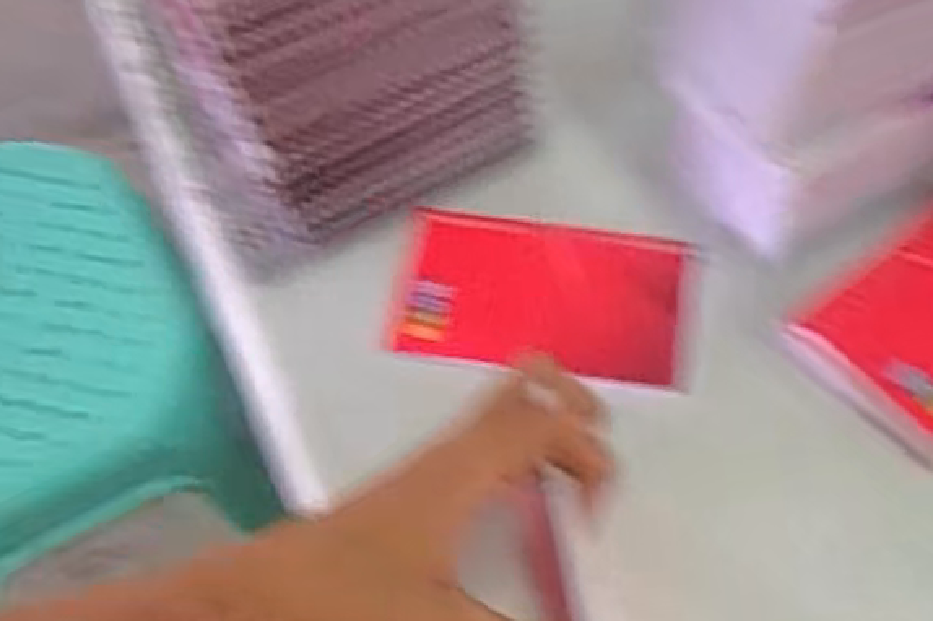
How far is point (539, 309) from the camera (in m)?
0.473
